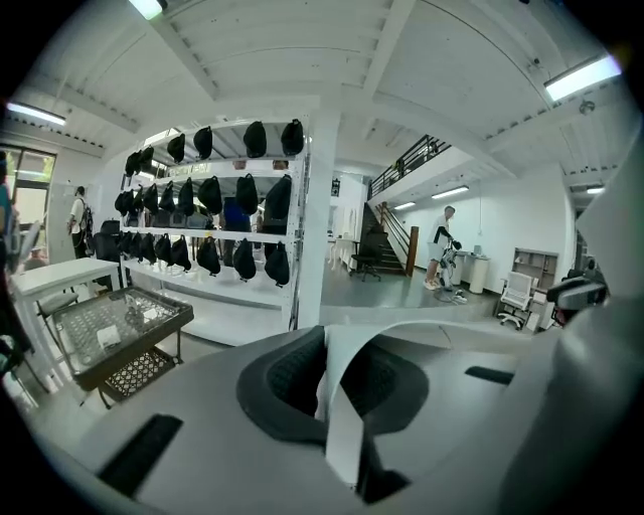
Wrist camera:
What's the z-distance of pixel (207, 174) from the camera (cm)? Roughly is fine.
I'd say 83 centimeters.
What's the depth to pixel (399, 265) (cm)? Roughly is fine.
Close to 379 centimeters.
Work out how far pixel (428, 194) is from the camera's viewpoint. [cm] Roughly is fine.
I'd say 400 centimeters.
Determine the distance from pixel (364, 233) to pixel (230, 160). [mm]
It's about 2827 millimeters.
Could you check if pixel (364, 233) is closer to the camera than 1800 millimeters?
No.
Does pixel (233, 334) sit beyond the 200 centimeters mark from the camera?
No.
